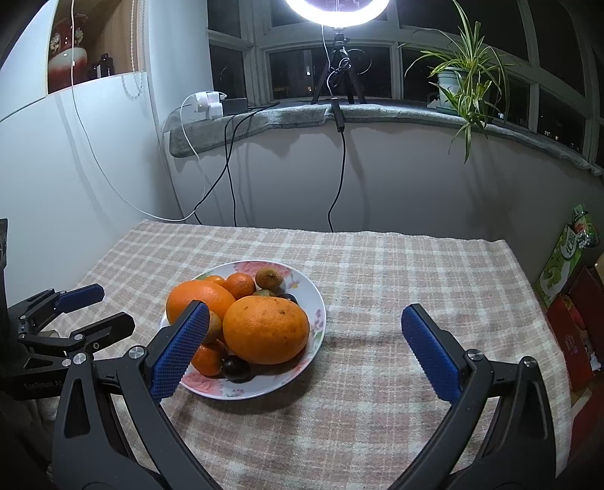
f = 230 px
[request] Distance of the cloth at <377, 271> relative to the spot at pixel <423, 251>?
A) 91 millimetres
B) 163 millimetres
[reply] A
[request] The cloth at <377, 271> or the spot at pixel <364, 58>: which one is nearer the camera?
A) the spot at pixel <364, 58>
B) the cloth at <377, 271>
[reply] B
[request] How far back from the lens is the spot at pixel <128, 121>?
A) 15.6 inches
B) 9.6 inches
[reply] A
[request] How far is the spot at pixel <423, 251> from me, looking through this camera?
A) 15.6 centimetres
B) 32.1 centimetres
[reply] B
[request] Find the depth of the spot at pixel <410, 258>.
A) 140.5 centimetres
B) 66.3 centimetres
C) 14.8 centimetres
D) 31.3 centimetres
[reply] D
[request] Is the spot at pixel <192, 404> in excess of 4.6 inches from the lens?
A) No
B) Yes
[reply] B
